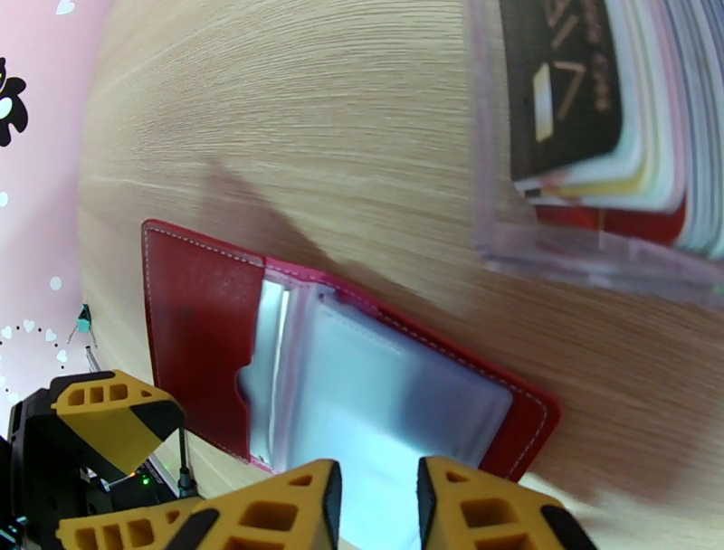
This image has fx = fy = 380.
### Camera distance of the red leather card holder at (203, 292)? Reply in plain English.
Roughly 12.9 cm from the viewpoint.

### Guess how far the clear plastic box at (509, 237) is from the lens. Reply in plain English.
Looks like 8.6 cm.

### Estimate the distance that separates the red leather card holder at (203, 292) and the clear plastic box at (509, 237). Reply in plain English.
About 10.5 cm.

